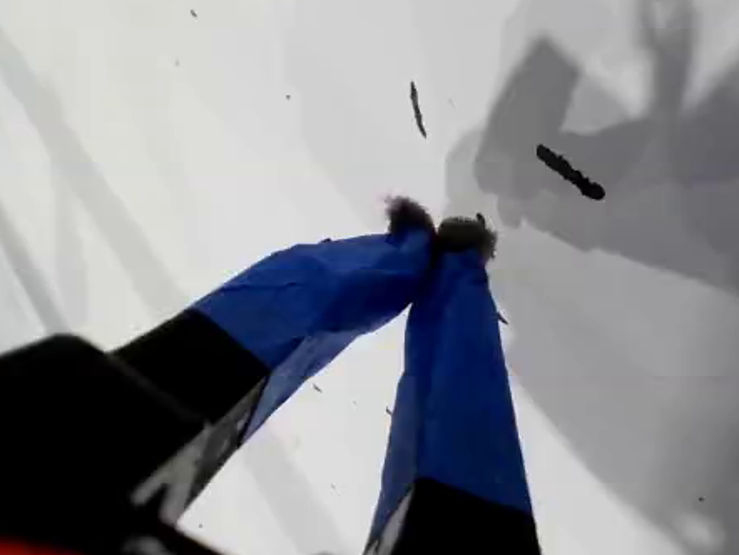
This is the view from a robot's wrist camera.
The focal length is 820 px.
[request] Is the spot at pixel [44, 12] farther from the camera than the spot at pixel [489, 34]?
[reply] yes
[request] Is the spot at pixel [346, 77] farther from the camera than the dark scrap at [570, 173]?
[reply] yes
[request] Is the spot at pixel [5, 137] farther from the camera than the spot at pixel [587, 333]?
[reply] yes
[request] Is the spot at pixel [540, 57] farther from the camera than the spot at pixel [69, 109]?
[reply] no
